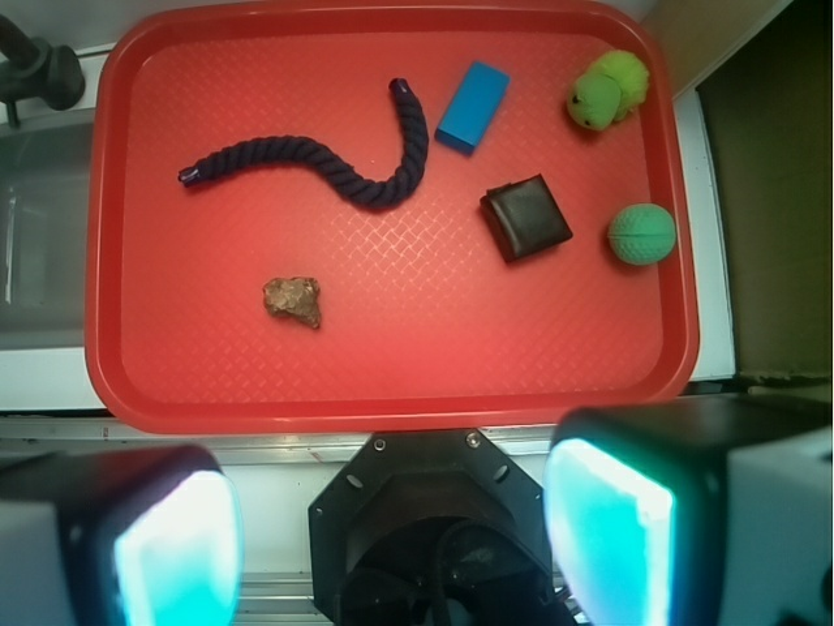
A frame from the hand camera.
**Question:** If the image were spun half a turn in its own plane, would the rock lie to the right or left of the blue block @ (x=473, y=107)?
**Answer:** right

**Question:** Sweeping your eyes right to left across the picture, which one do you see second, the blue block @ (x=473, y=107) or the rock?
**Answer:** the rock

